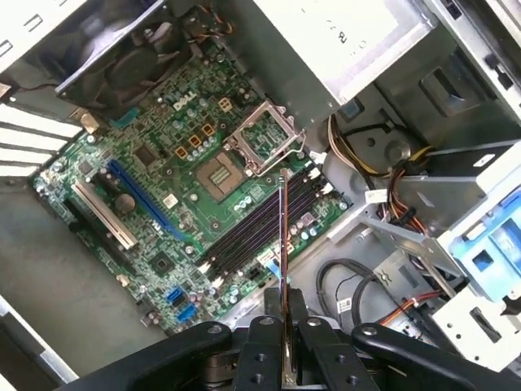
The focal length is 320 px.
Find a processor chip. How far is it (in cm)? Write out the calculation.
Pixel: (220, 175)
Edge pixels: (207, 161), (232, 190)
Apparent size = sqrt((232 - 207)^2 + (190 - 161)^2) = 38 px
Actual size: about 4.0 cm
Depth = focal length * actual size / apparent size = 320 * 4.0 / 38 = 33.7 cm
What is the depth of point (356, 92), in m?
0.201
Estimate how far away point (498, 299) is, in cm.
20.2
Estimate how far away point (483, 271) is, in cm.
20.0
